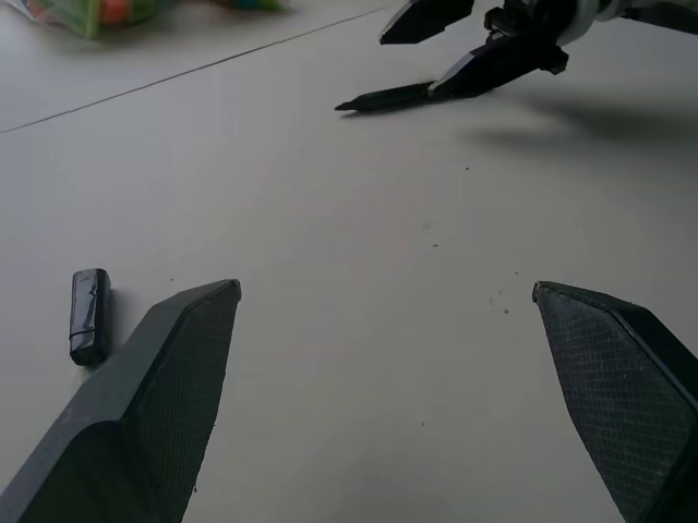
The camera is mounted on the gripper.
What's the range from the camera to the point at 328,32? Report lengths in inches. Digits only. 14.4
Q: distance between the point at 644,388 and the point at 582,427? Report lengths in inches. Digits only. 0.9
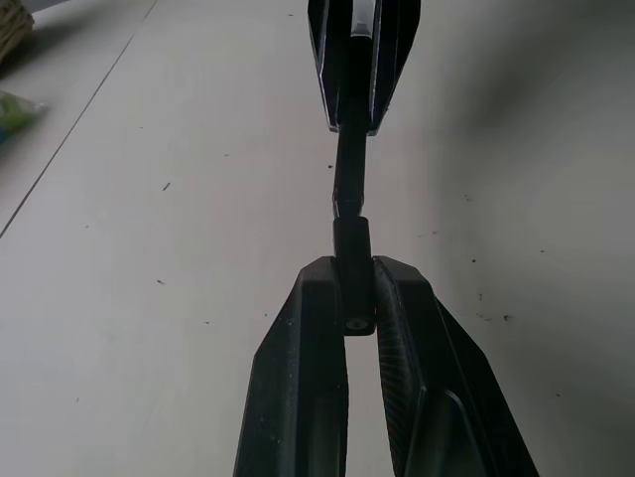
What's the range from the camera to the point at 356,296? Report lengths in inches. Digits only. 3.7
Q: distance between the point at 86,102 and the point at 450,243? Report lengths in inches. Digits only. 11.1
